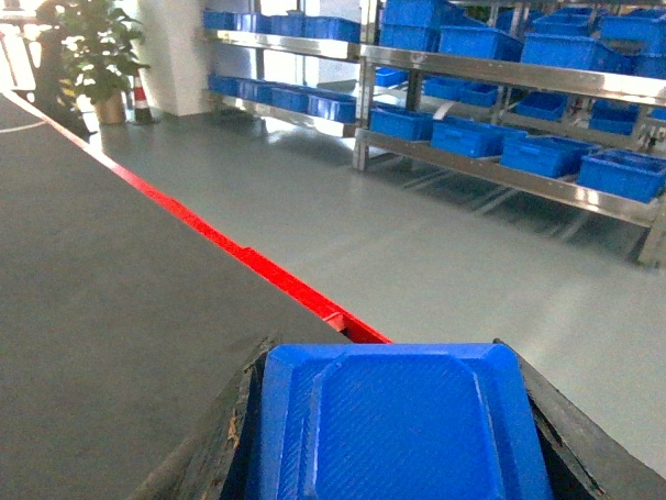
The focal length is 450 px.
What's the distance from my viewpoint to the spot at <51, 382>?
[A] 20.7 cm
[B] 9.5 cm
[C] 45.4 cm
[C]
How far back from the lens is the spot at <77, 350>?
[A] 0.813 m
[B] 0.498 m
[B]
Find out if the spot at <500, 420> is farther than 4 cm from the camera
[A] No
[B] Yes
[B]
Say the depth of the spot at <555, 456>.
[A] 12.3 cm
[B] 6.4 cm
[B]
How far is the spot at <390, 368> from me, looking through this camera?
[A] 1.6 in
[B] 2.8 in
[B]
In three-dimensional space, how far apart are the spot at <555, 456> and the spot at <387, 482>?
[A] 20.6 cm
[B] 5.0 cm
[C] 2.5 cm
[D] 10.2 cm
[C]
